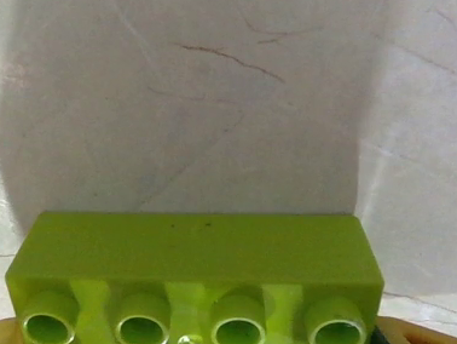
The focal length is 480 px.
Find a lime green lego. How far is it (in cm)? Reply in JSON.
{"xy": [238, 310], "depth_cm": 7.6}
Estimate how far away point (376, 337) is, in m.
0.084
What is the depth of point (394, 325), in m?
0.085
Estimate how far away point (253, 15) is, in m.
0.075
